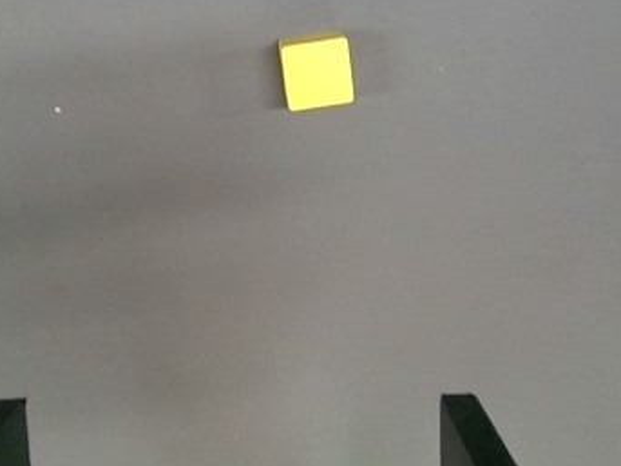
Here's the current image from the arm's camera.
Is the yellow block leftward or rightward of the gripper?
Right
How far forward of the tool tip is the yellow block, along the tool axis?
Roughly 14.1 inches
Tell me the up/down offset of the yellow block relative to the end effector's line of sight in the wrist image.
3.4 inches up
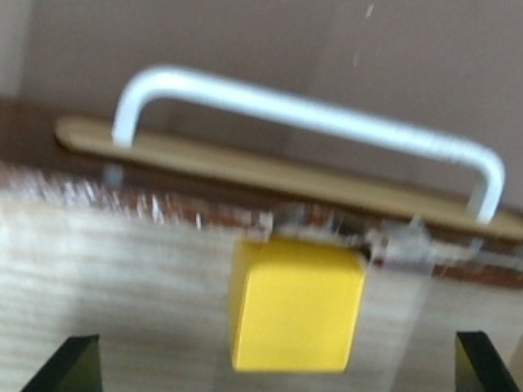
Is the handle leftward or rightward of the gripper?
Left
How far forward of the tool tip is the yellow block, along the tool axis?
Roughly 2.6 inches
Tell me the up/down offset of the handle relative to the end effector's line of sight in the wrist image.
2.7 inches up
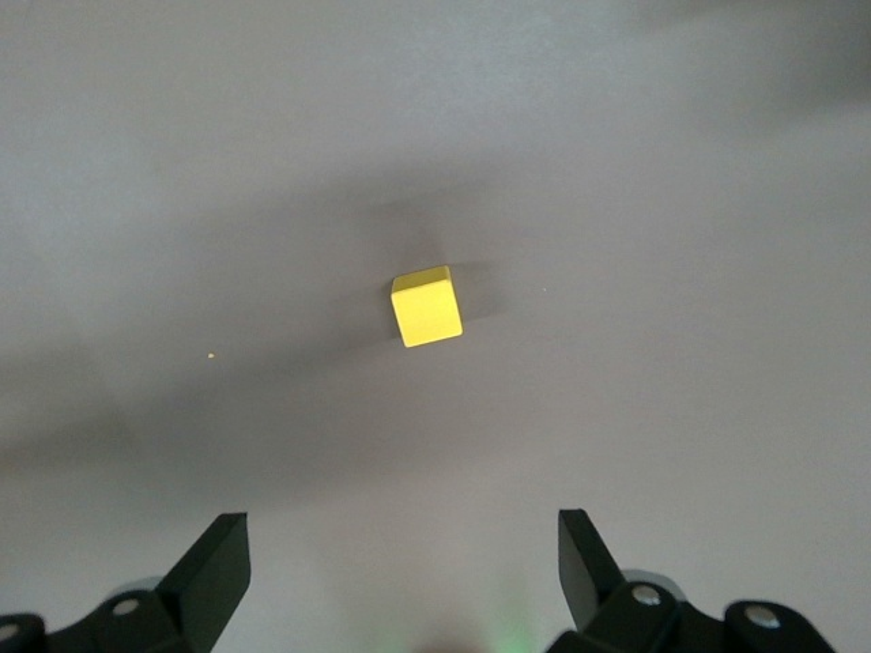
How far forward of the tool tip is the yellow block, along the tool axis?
Roughly 10.3 inches
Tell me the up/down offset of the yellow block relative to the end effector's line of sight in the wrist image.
2.1 inches up
